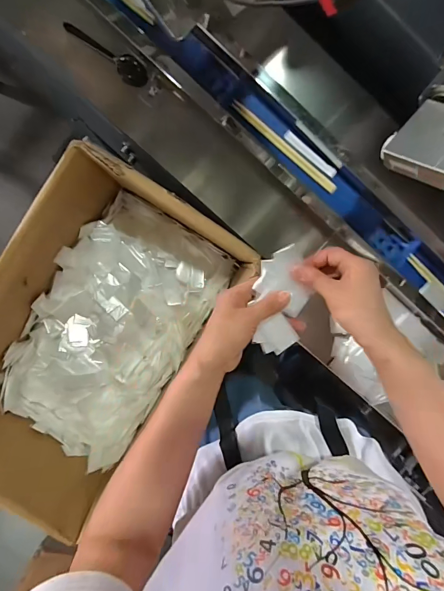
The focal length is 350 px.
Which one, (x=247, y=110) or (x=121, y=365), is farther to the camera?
(x=121, y=365)

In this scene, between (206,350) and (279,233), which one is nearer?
(206,350)

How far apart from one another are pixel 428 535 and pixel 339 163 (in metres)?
0.45

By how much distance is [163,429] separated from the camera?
0.36 metres

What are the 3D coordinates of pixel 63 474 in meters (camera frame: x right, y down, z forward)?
(-0.285, 0.322, 0.625)

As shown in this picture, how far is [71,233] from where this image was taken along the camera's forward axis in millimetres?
596

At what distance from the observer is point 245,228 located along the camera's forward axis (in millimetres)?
783

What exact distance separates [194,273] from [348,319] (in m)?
0.34

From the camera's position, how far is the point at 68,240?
0.60 m

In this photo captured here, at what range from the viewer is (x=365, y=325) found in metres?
0.36

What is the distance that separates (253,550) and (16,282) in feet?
1.61

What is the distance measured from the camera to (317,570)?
0.20 meters

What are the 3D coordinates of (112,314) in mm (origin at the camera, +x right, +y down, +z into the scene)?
(-204, 36, 645)

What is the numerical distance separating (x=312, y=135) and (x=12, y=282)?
0.49 m

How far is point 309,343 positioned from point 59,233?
50.6 centimetres

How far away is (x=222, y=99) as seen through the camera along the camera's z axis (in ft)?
1.67

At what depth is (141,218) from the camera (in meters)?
0.65

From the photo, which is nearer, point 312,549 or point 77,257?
point 312,549

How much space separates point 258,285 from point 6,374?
56.7 centimetres

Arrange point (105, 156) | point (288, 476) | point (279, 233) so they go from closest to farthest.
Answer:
point (288, 476)
point (105, 156)
point (279, 233)

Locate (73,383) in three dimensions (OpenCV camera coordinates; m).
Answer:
(-0.284, 0.167, 0.663)

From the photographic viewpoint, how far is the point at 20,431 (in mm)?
634

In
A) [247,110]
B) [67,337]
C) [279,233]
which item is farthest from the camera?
[279,233]
